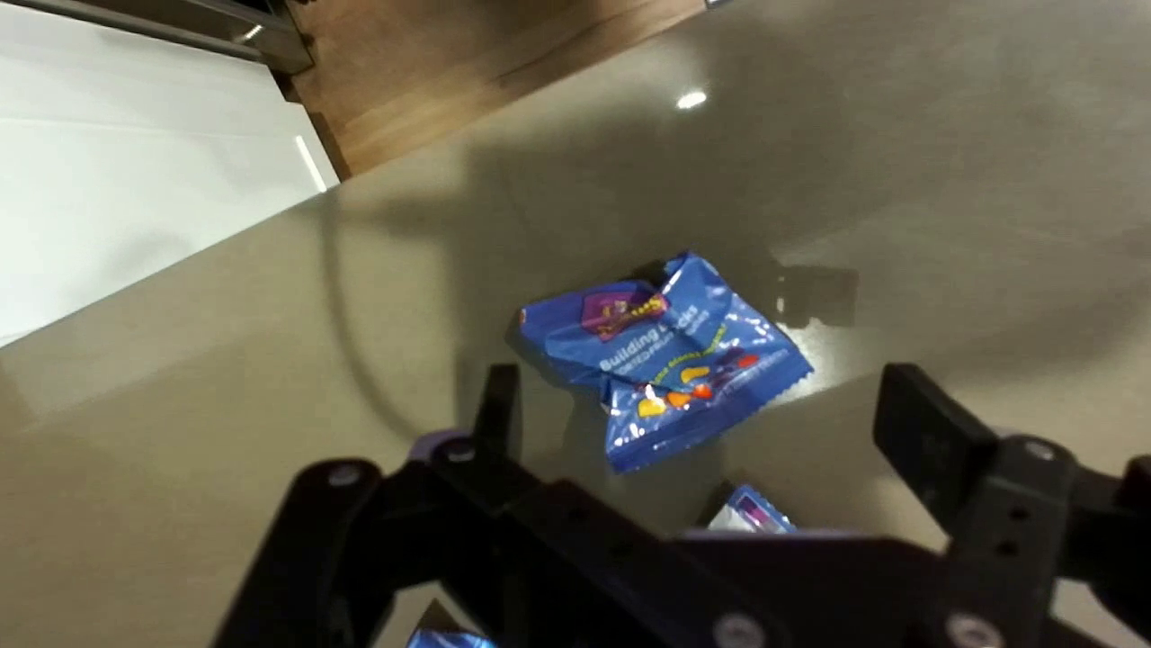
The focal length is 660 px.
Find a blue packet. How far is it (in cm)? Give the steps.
Location: (685, 358)
Endpoints: (620, 282), (721, 431)
Size in pixels = √((721 - 620)² + (431 - 282)²) = 180 px
Physical size ≈ 5.4 cm
Distance from the camera = focal length × physical size / size in pixels = 660 × 5.4 / 180 = 19.8 cm
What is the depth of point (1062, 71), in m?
0.184
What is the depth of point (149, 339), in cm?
24.2
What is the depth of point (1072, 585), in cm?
21.5
